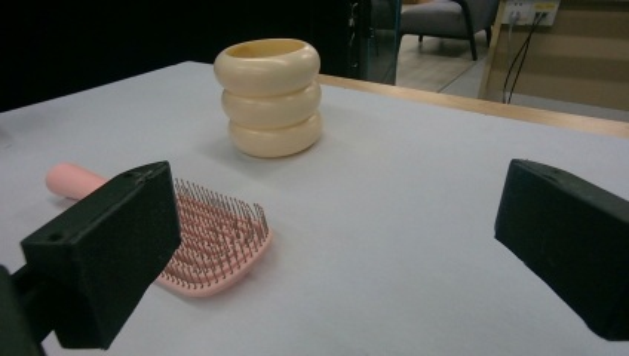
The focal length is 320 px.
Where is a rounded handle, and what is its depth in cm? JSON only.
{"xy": [71, 180], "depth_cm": 27.4}
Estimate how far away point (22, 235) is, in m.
0.257
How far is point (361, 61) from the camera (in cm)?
169.6
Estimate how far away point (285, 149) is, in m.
0.322
